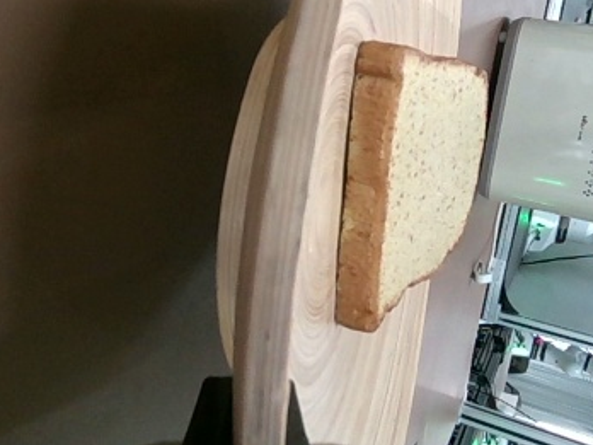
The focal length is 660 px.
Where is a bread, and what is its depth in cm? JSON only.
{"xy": [416, 179], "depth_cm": 20.4}
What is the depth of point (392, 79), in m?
0.176
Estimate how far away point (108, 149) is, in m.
0.188
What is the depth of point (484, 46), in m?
0.777
